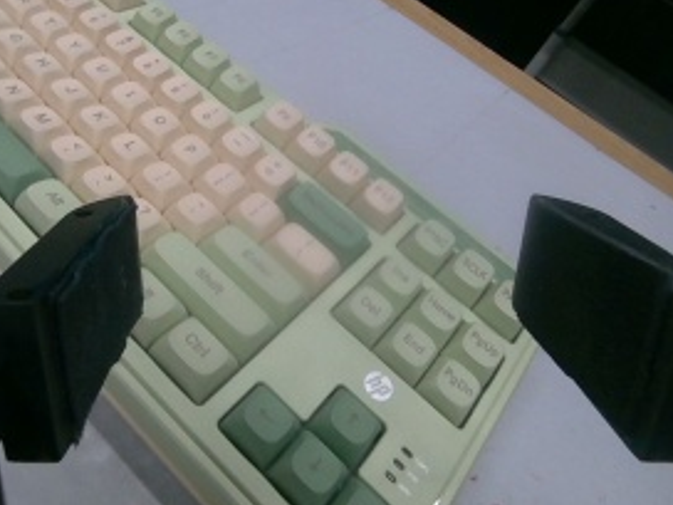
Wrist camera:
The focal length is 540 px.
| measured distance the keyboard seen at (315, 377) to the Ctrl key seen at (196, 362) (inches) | 1.6 |
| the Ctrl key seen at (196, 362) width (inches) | 0.8 |
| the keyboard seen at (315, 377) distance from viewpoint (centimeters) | 17.5 |
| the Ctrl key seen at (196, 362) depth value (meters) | 0.159 |
